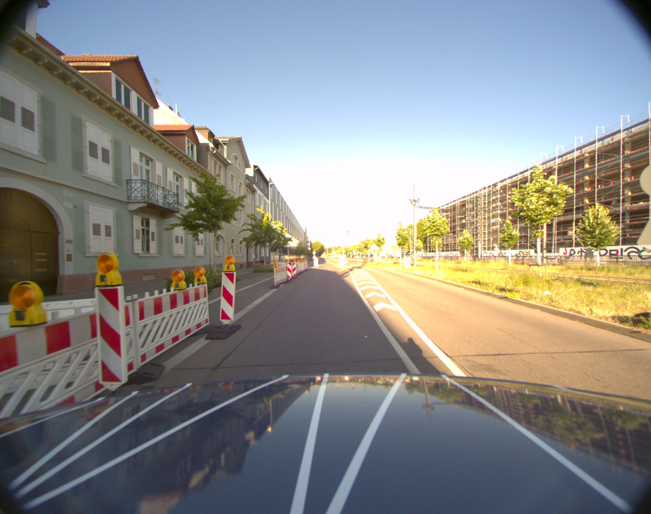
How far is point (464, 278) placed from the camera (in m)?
13.2

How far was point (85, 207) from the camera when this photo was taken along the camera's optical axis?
373 inches

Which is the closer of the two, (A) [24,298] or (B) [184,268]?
(A) [24,298]

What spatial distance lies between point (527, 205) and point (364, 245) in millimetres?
39870

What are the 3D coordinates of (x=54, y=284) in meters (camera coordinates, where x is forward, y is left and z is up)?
(8.50, 10.11, -0.94)

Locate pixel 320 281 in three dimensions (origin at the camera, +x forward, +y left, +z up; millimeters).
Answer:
(15214, 419, -1481)

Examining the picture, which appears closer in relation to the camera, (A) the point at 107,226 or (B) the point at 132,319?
(B) the point at 132,319

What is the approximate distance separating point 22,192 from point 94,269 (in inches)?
138

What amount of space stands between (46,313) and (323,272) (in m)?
19.1

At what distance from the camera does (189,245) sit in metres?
17.0

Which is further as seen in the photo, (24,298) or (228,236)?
(228,236)

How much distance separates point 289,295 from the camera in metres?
10.1

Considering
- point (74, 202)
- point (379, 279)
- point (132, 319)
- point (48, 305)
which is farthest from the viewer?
point (379, 279)

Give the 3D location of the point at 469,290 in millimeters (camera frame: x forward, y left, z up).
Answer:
(9393, -5840, -1246)

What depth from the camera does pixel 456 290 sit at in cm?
987

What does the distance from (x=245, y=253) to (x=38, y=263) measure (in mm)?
21148

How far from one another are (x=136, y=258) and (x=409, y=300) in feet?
44.7

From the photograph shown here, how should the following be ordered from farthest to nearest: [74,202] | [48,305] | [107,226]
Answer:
[107,226], [74,202], [48,305]

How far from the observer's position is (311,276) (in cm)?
1946

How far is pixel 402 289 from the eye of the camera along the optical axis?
10462 millimetres

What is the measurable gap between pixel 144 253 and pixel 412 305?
46.7 feet

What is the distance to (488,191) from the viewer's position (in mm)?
63214

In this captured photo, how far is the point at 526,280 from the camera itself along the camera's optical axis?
9867mm
